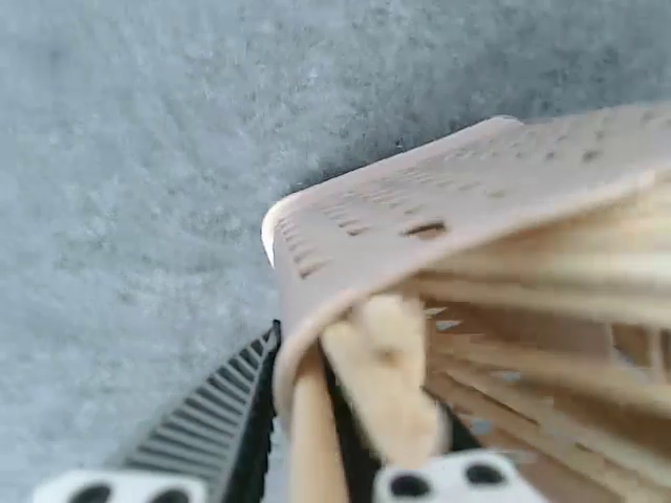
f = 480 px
Query: how far away is the spot at pixel (x=159, y=447) from the spot at pixel (x=44, y=195)
A) 36 cm B) 69 cm C) 19 cm
Result: C
Query: Which one is more in the foreground, the spot at pixel (x=44, y=195) or the spot at pixel (x=468, y=456)?
A) the spot at pixel (x=468, y=456) B) the spot at pixel (x=44, y=195)
Result: A
Query: From where this photo was taken, how far away is the spot at pixel (x=185, y=41)?
A) 32 cm B) 47 cm C) 22 cm
Result: C
Query: Quick check: how far is the spot at pixel (x=78, y=152) from the spot at pixel (x=219, y=327)?
A) 33 cm B) 58 cm C) 19 cm D) 11 cm
Result: D
Query: Which of these is closer to the viewer: the spot at pixel (x=159, y=447) or the spot at pixel (x=219, y=327)?
A) the spot at pixel (x=219, y=327) B) the spot at pixel (x=159, y=447)
Result: B
